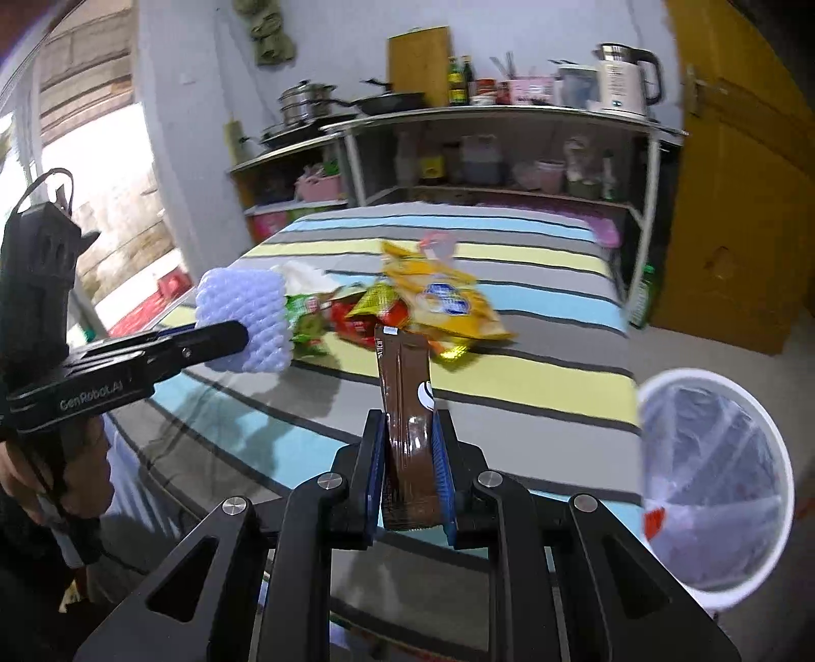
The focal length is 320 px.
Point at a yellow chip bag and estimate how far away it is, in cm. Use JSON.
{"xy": [442, 297], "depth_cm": 24.1}
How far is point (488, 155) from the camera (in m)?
1.017
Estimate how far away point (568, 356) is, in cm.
21.8
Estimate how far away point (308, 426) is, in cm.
20.5
